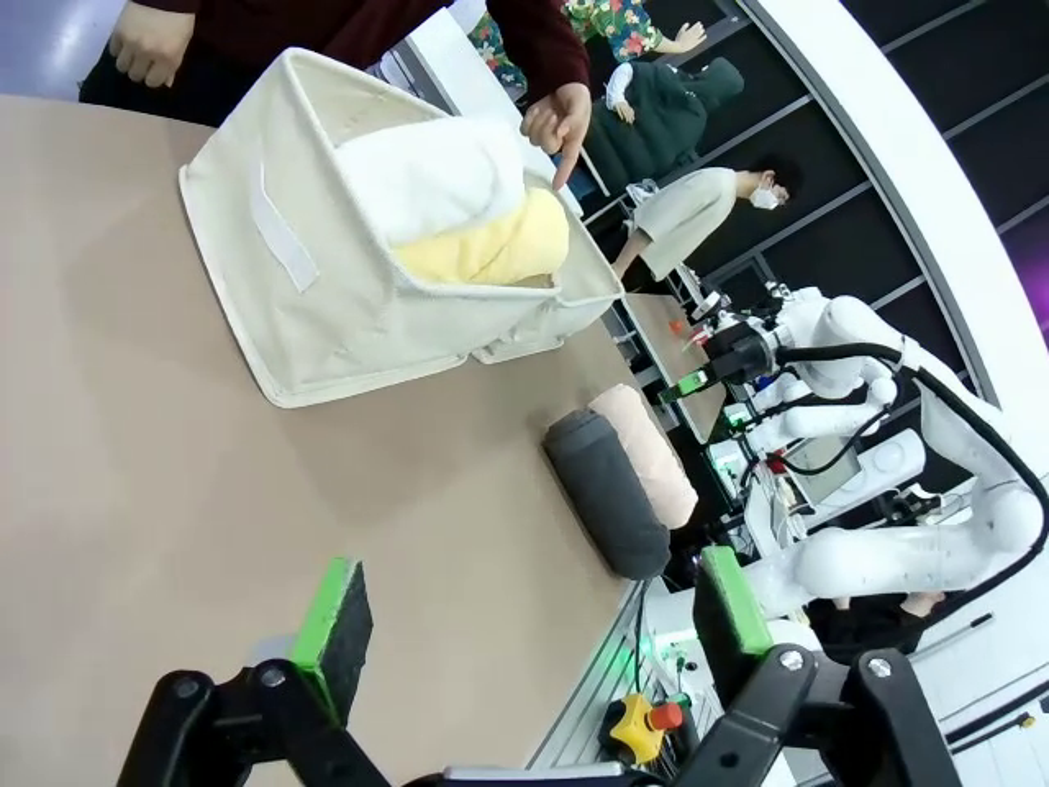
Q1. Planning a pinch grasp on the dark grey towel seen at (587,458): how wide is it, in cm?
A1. roughly 8cm

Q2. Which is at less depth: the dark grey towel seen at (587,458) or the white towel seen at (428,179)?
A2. The white towel is closer.

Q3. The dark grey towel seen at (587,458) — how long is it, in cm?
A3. About 20cm.

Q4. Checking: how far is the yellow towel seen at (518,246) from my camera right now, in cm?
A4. I'd estimate 51cm.

